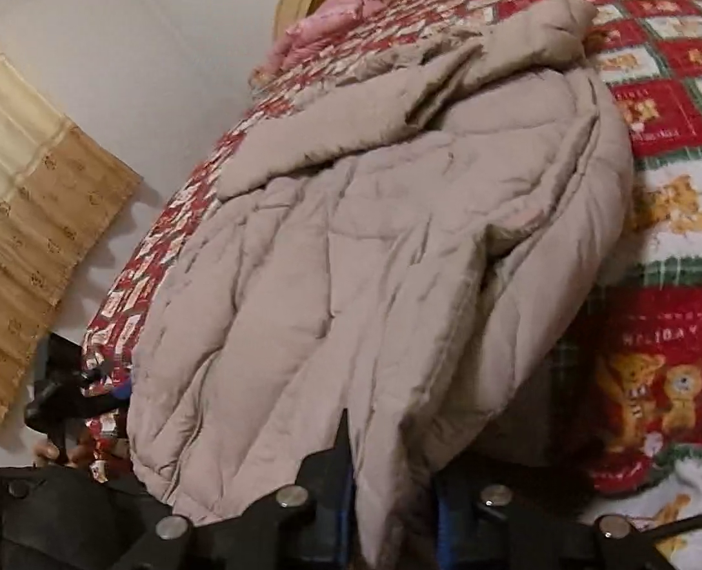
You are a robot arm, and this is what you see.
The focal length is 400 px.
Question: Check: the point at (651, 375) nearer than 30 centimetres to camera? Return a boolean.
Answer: true

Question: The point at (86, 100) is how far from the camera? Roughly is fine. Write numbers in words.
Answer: one hundred fifty-nine centimetres

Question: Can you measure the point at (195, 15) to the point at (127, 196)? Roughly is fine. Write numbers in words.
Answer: one hundred nineteen centimetres

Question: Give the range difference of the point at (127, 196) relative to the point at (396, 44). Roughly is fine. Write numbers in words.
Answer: one hundred ten centimetres

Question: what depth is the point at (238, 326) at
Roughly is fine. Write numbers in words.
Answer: twenty-seven centimetres

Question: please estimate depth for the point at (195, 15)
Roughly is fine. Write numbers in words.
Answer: one hundred eighty-seven centimetres

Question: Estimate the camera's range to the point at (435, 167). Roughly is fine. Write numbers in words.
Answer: twenty-two centimetres

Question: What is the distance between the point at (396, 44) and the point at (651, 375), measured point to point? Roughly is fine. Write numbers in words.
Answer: seventy-seven centimetres

